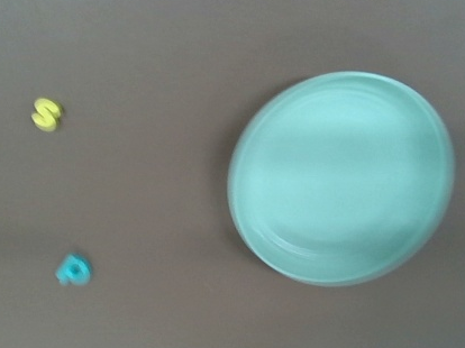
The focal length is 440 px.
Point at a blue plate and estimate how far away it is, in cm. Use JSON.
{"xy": [343, 168], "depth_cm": 40.5}
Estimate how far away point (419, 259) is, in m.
0.448
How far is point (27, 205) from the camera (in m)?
0.417
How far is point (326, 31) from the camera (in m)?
0.365
